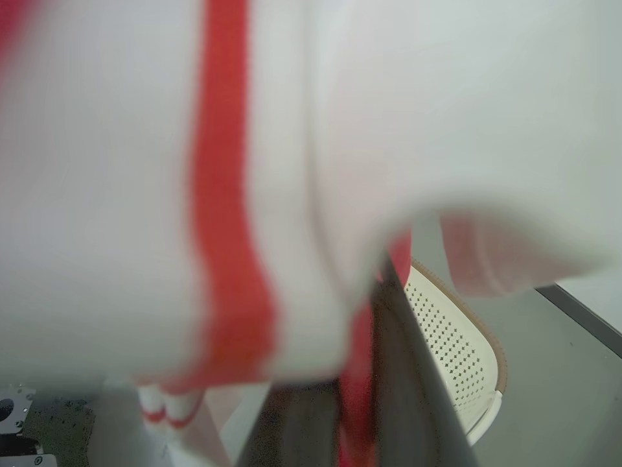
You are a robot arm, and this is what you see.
> Check whether the distance from the camera to the surface at column 551, row 364 is below 120 centimeters. Yes or no?
yes
> how far away is the surface at column 528, row 359 from the camera in this shot
Use centimetres.
53.4
> What's the depth to the surface at column 603, row 323 in centimetres?
49.0
> Give me the range from the camera to the surface at column 578, row 355. Use centimetres.
53.4
> What distance separates the surface at column 521, row 381 from the camera in centimetres?
50.8
